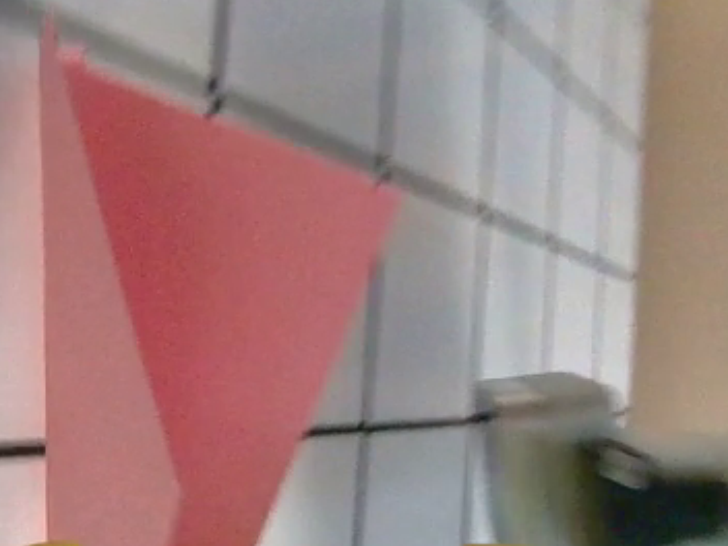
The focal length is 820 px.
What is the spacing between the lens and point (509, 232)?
43.8cm

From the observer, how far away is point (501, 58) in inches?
16.80

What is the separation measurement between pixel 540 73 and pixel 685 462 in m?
0.36

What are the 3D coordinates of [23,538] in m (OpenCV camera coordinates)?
(-0.079, 0.062, 0.182)

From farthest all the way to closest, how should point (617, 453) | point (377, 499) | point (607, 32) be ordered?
point (607, 32) > point (377, 499) > point (617, 453)

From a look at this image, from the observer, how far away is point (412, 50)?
0.34 metres

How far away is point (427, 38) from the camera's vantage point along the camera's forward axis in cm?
35.6

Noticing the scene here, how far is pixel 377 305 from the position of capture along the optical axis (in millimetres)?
322

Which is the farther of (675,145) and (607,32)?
(675,145)

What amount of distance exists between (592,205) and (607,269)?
55 millimetres

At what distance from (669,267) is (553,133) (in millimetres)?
260

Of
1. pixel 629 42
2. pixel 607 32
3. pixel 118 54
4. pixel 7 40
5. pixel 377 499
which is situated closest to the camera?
pixel 7 40

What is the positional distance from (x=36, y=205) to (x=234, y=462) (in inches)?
3.01

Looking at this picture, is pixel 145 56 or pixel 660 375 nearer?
pixel 145 56

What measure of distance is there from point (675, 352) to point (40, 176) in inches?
23.84

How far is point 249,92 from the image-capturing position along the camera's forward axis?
25.2 cm

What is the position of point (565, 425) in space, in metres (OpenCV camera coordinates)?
(0.036, 0.028, 0.154)

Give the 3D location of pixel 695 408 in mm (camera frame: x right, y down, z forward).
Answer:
(259, 107, 678)

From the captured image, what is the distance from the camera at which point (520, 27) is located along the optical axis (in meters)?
0.45

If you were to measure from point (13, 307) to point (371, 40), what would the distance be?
0.611 feet

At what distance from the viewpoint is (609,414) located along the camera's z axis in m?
0.15

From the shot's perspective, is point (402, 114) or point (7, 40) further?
point (402, 114)

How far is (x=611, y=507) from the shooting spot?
150 mm
